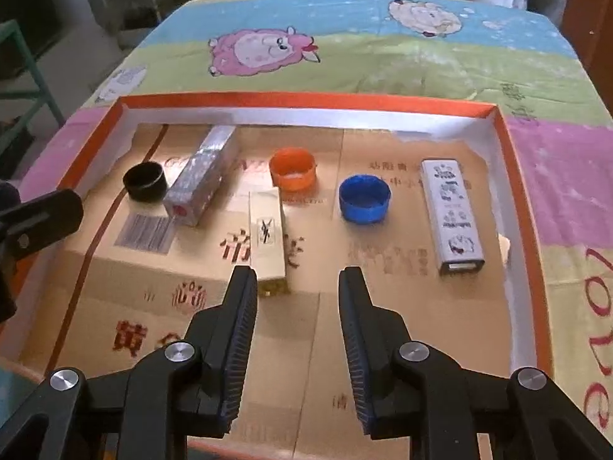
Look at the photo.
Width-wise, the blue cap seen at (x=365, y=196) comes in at 3.0 cm.
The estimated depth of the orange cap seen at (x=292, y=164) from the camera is 25.8 cm.
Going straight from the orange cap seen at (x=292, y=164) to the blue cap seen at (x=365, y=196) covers 5.5 cm.
